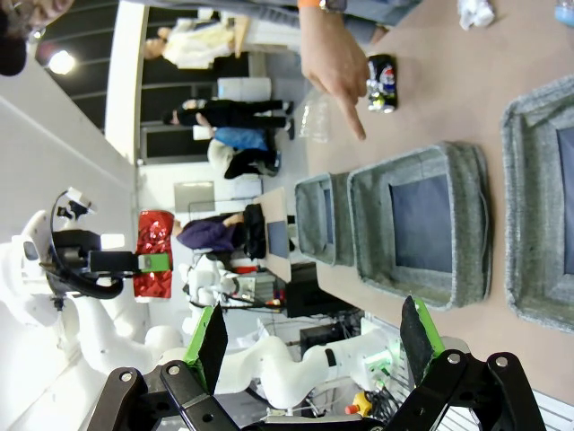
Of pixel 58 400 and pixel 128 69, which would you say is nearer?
pixel 58 400

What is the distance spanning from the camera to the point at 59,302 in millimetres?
437

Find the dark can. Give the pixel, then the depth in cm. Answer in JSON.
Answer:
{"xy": [381, 70], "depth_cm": 55.8}

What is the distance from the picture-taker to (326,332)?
9.019ft

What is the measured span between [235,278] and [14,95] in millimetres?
2123

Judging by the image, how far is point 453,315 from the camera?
47.0 centimetres

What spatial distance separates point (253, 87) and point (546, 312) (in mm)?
4896

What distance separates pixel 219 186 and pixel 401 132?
5531mm

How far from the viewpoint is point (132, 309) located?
4385 millimetres

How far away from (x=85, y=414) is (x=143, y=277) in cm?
279.7

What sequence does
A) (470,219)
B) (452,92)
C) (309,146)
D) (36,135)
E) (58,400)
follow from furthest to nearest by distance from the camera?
(36,135)
(58,400)
(309,146)
(452,92)
(470,219)

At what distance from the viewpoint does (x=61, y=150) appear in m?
2.55

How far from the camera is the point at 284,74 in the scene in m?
4.27

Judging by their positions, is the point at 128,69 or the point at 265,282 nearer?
the point at 265,282

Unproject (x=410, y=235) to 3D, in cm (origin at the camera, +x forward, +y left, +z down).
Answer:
(57.4, -23.0, 2.3)

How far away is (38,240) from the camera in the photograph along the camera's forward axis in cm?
35.4

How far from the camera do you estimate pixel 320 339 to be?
2715 mm

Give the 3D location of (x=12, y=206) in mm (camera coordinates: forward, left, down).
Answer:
(1684, 1860, -115)
